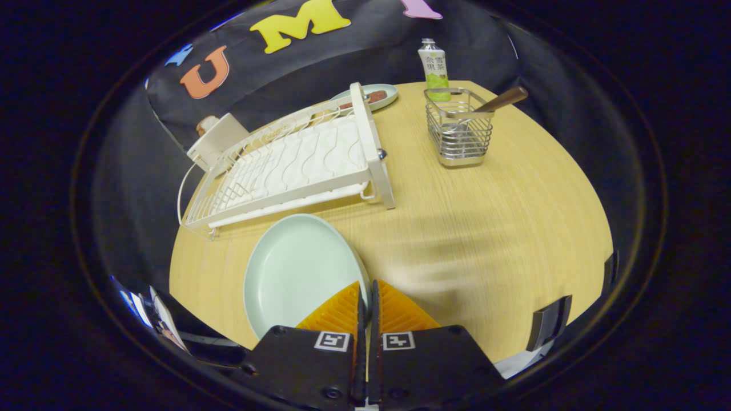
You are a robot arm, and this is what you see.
Estimate how far from the lens the dish rack located at column 297, row 165 is. No need to be exact. Write numbers in words. -> thirty-two centimetres
What's the range from the camera to the plate located at column 297, row 268? No need to be exact. Write numbers in words. -> nineteen centimetres
Let me know the depth of point column 406, row 99. No need to be exact. Write numbers in words. -> forty centimetres
How far is it from the dish rack located at column 297, row 165 over to the plate located at column 297, row 268? No need to be exact. Write numbers in words. -> twenty-three centimetres
How far is point column 324, row 142 from point column 406, row 99? No need to be exact. Write numbers in words. -> twenty-eight centimetres
Is it point column 339, row 161 or point column 249, row 159 that's closer to the camera? -> point column 339, row 161
Along the camera's viewing axis, how much farther is point column 354, row 243 than point column 485, row 291? No need to be exact. Write numbers in words. -> seven centimetres
